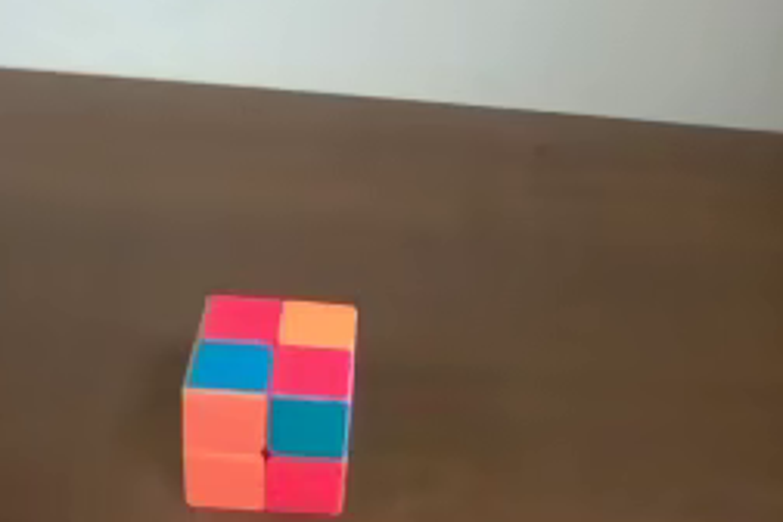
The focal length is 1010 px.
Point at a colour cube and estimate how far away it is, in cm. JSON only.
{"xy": [268, 383], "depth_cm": 30.7}
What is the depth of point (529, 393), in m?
0.392
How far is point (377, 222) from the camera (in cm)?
49.6
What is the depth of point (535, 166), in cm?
56.7
